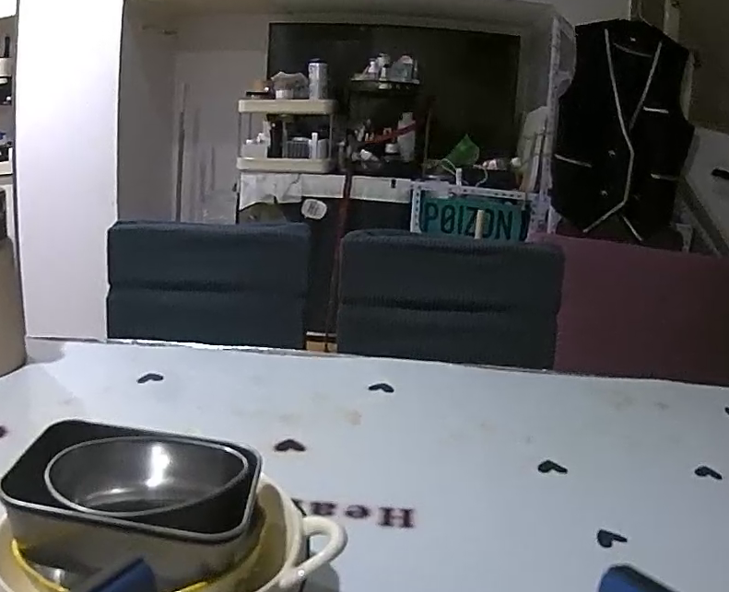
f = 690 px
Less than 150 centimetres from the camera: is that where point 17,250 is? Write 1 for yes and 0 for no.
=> 0
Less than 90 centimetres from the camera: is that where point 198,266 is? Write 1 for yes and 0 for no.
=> 0
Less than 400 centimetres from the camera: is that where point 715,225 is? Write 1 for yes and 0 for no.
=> 1
